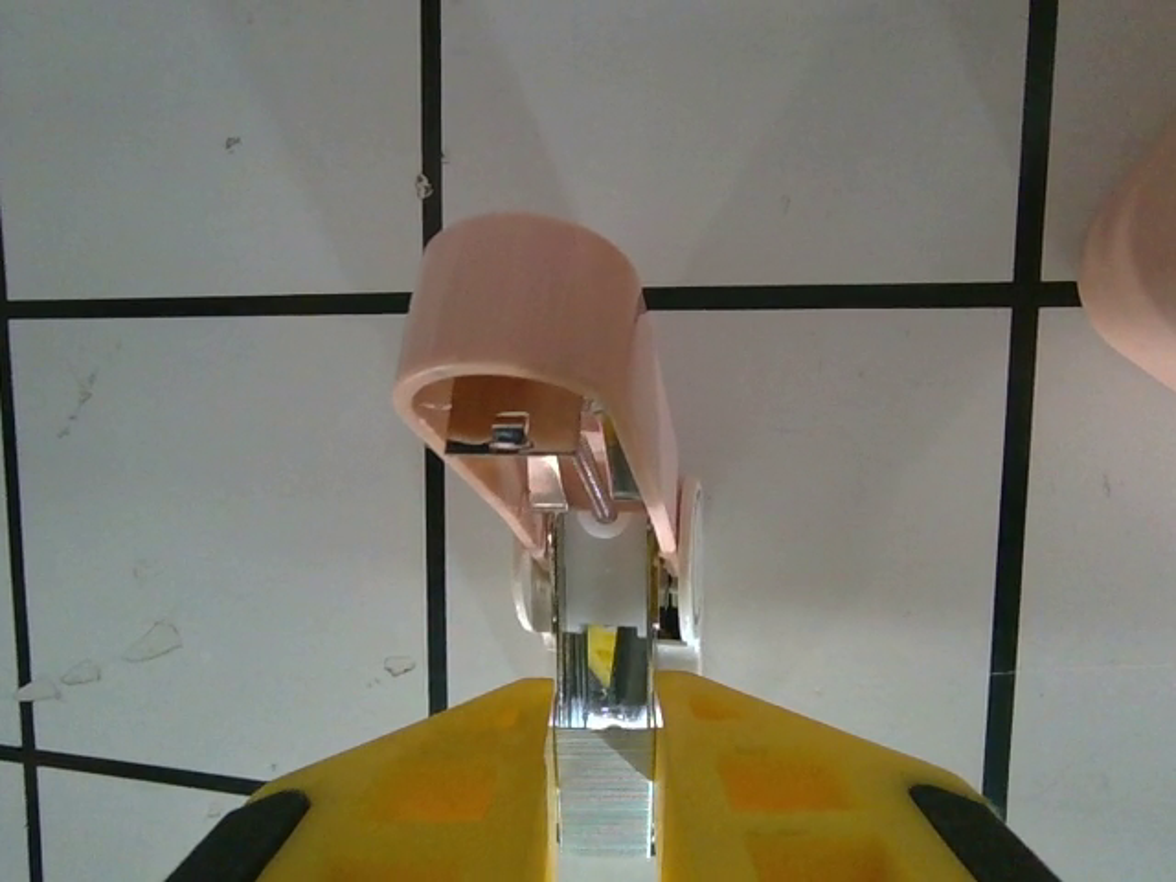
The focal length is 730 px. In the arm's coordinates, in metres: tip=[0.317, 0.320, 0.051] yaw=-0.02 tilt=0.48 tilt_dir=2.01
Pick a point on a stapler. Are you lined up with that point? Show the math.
Stapler: pixel (531, 313)
Spot straight below the gripper: (606, 711)
Error right in the image: about 0.002 m
Error up in the image: about 0.046 m
Image right, in the arm's axes = (cos(yaw), sin(yaw)) = (cos(-0.02), sin(-0.02)) = (1.000, -0.020)
Image up, in the arm's axes = (-sin(yaw), cos(yaw)) = (0.020, 1.000)
Move = error right * image right + error up * image up = 0.002 * (1.000, -0.020) + 0.046 * (0.020, 1.000) = (0.003, 0.046) m
New position = tip + move = (0.317, 0.320) + (0.003, 0.046) = (0.320, 0.366) m
Length of the move = sqrt(0.003^2 + 0.046^2) = 0.046 m
Lined up (within 0.02 m)? 0.046 >= 0.02, so no
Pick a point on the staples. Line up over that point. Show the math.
Staples: pixel (603, 798)
Spot straight below the gripper: (606, 711)
Error right in the image: about -0.001 m
Error up in the image: about -0.012 m
Image right, in the arm's axes = (cos(yaw), sin(yaw)) = (cos(-0.02), sin(-0.02)) = (1.000, -0.020)
Image up, in the arm's axes = (-sin(yaw), cos(yaw)) = (0.020, 1.000)
Move = error right * image right + error up * image up = -0.001 * (1.000, -0.020) + (-0.012) * (0.020, 1.000) = (-0.001, -0.012) m
New position = tip + move = (0.317, 0.320) + (-0.001, -0.012) = (0.316, 0.308) m
Length of the move = sqrt((-0.001)^2 + (-0.012)^2) = 0.012 m
Lined up already (within 0.02 m)? 0.012 < 0.02, so yes
